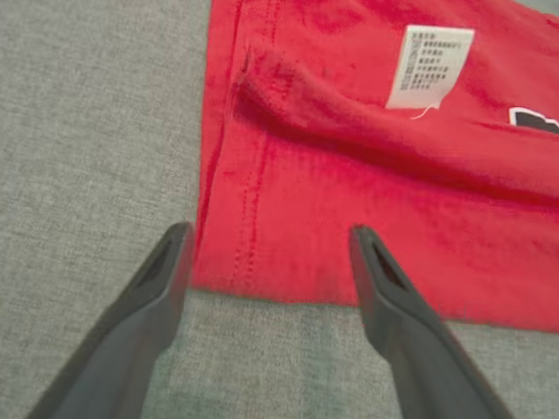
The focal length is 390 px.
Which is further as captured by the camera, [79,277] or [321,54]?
[321,54]

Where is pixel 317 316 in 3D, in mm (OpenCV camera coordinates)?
(13, 37, 136)

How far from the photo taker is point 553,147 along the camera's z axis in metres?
0.19

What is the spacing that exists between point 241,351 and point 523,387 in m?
0.11

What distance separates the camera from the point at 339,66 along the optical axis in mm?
181

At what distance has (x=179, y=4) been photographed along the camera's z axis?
176 mm

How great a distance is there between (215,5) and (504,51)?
162 millimetres

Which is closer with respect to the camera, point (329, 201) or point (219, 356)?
point (219, 356)

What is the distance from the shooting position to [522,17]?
24.2cm

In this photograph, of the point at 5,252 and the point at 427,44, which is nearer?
the point at 5,252

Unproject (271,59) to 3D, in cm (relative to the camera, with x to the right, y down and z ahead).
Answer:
(-0.3, -5.7, 14.7)

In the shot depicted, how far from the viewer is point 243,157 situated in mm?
150

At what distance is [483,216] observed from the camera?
0.559ft

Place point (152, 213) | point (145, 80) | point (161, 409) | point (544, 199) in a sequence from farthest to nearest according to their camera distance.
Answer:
1. point (544, 199)
2. point (145, 80)
3. point (152, 213)
4. point (161, 409)

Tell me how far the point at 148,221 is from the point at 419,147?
109 millimetres

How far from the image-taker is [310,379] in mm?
127

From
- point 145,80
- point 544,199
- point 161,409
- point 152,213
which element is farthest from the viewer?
point 544,199

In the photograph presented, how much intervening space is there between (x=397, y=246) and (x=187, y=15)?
137mm

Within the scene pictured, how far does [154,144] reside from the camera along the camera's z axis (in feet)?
0.47

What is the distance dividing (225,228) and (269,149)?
3.9 centimetres

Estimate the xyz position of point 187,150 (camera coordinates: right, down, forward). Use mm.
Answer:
(-35, -23, 146)

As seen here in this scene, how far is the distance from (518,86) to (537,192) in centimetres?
7.2

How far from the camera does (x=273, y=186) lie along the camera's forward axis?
149 millimetres
